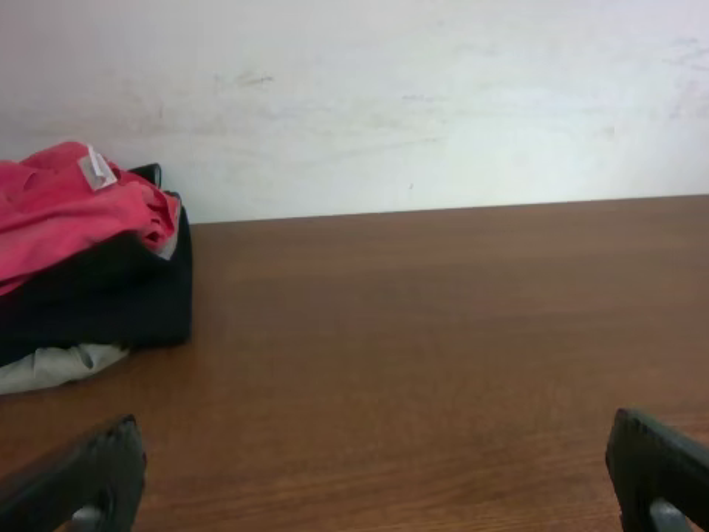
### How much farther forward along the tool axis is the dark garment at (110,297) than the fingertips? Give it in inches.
10.2 in.

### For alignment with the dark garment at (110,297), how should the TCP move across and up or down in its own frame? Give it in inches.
Left: 8.4 in / down: 4.6 in.

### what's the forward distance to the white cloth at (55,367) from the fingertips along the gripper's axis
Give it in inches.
7.9 in.

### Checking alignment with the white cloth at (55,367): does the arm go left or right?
Left.

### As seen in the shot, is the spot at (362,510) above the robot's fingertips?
No.

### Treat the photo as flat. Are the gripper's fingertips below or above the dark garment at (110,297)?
Below.

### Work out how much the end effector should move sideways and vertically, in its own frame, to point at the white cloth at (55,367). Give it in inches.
Left: 9.1 in / down: 5.5 in.

